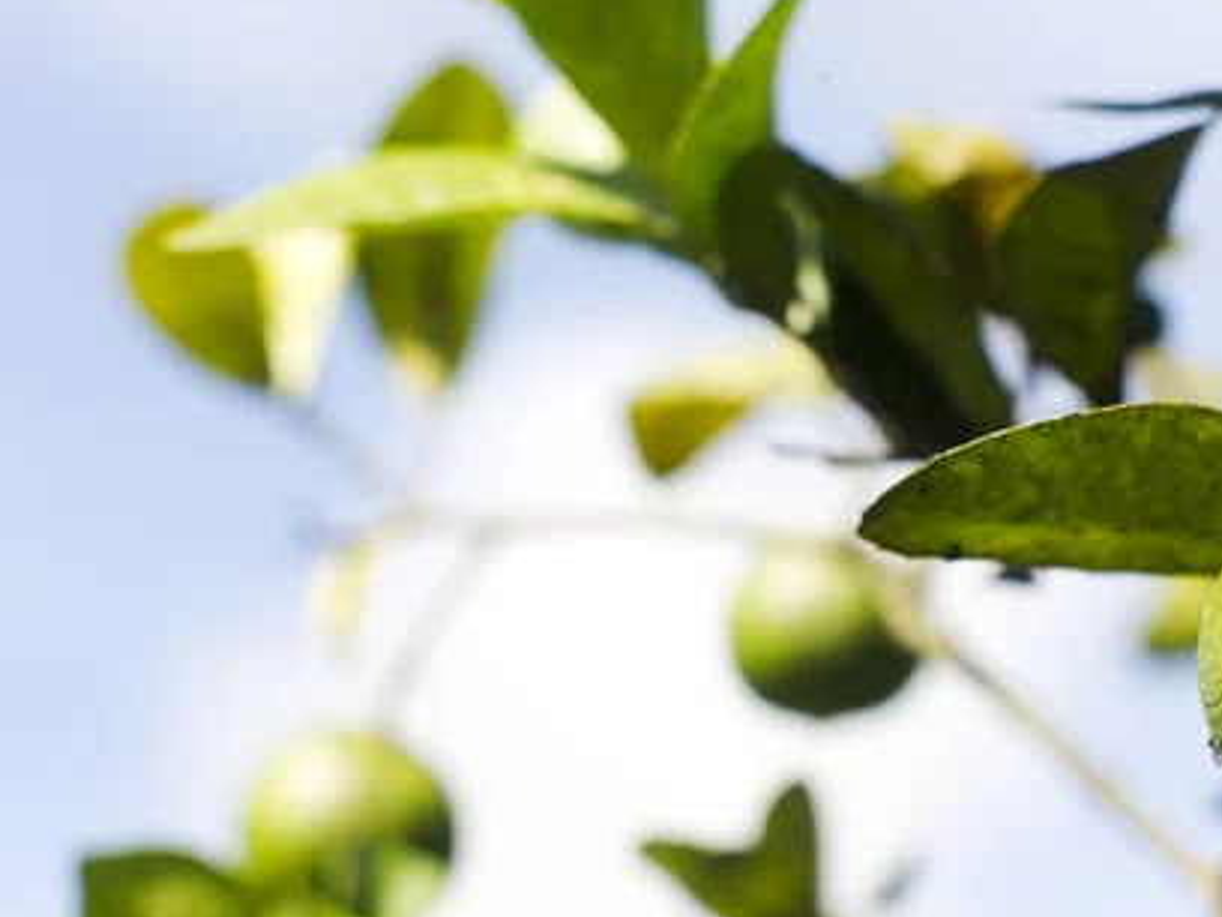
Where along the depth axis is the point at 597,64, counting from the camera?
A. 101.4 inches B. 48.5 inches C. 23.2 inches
C
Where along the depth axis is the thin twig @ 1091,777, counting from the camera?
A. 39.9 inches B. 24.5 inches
B
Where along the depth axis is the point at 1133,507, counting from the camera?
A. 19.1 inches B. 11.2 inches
A
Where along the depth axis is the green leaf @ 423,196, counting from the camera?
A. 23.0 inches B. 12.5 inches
A
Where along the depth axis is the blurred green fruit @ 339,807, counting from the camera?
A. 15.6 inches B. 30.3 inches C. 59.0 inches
B
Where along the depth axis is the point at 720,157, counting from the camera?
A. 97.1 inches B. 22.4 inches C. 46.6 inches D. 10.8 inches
B
